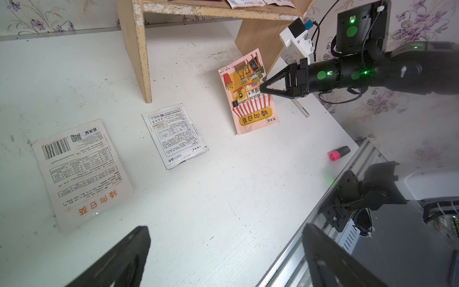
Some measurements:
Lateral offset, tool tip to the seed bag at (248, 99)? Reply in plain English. 5.3 cm to the right, approximately.
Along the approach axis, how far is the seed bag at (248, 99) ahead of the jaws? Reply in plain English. About 33.7 cm.
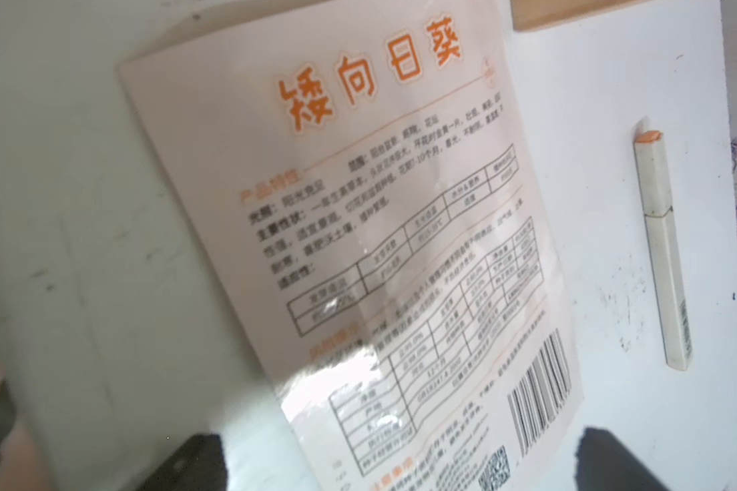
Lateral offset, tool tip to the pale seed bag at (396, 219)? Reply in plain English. 0.2 cm to the left, approximately.
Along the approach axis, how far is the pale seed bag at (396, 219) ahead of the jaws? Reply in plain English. About 5.0 cm.
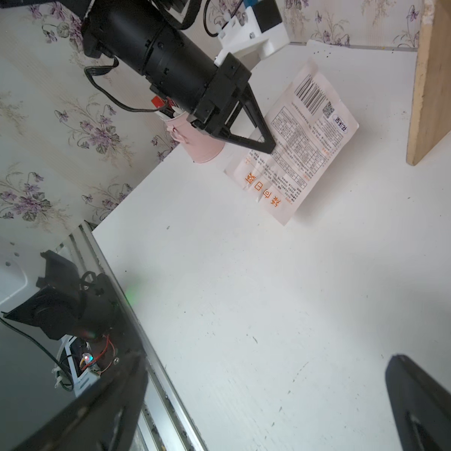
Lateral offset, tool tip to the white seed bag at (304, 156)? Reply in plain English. 5.5 cm to the right, approximately.
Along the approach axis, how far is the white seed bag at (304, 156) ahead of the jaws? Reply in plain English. About 27.7 cm.
